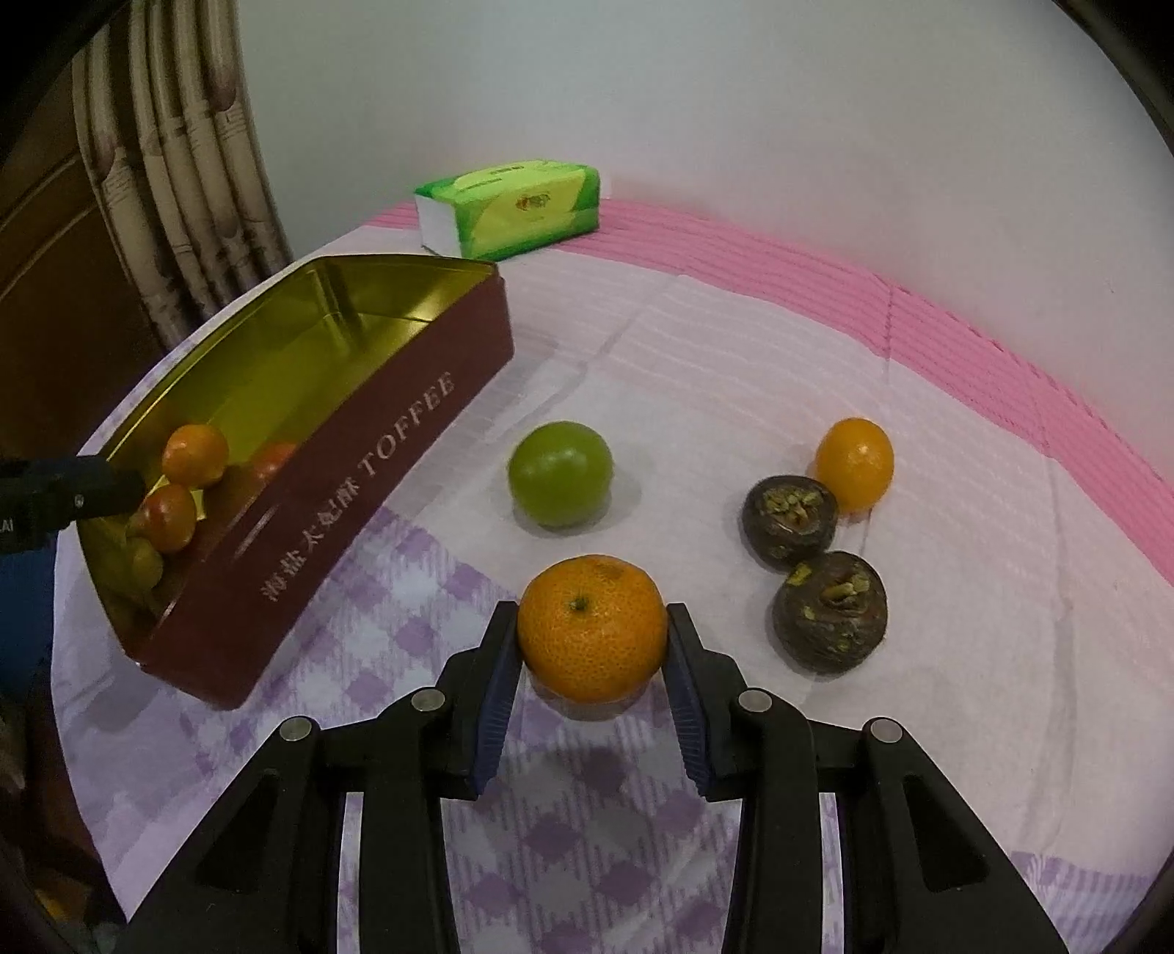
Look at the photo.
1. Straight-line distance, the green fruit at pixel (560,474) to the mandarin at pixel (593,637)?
6 centimetres
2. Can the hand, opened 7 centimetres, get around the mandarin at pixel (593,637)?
yes
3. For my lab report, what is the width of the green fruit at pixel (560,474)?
4 centimetres
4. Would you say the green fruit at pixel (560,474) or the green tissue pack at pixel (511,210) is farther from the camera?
the green tissue pack
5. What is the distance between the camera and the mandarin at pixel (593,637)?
10 centimetres
